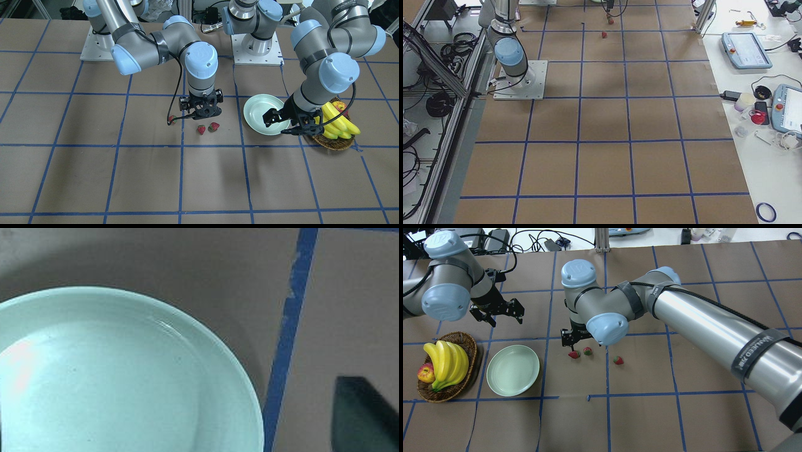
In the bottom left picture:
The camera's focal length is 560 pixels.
How far past the fingertips, in the pointing direction, is the plate at (90, 416)? Give it in inches.
5.7 inches

how much do we translate the arm in the plane at right angles to the fingers to target the plate at (90, 416)
Give it in inches.
left: 1.3 inches, then down: 3.3 inches

